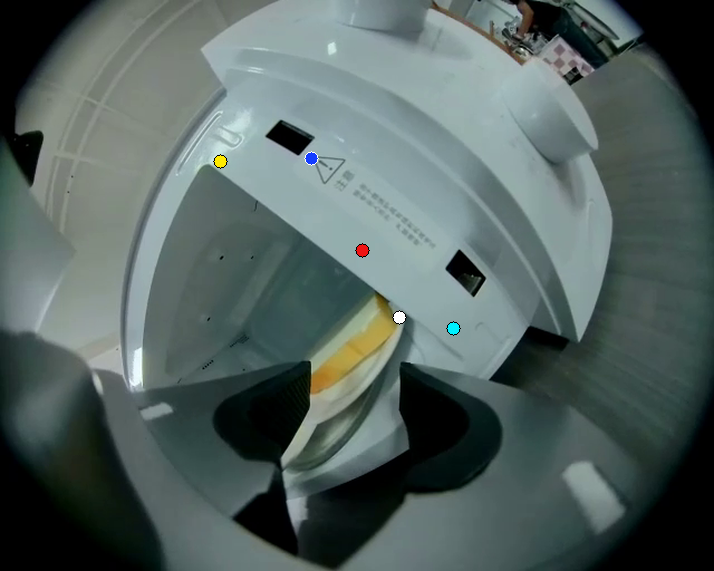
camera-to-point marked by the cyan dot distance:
2.9 inches
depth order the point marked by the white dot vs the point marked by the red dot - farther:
The point marked by the white dot
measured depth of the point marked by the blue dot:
2.4 inches
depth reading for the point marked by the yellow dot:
2.4 inches
